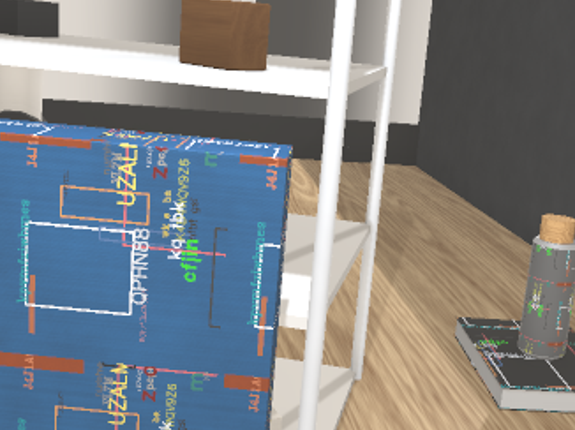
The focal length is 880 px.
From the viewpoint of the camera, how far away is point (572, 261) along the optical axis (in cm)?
94.9

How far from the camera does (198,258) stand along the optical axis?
1.713 ft

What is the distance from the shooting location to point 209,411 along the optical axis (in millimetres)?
544

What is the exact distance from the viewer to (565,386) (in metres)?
0.907

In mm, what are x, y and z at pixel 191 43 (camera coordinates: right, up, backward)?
(-71, 128, -652)

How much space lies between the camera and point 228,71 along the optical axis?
62.3cm

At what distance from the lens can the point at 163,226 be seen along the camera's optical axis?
1.704 feet

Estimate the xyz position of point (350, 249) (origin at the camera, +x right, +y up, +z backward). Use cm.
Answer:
(5.8, -3.1, -80.5)

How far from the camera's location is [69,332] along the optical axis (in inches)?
21.20

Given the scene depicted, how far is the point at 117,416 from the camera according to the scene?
1.800 feet

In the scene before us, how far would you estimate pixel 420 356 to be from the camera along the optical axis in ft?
3.356

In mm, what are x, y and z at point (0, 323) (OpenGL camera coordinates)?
(-174, -66, -540)
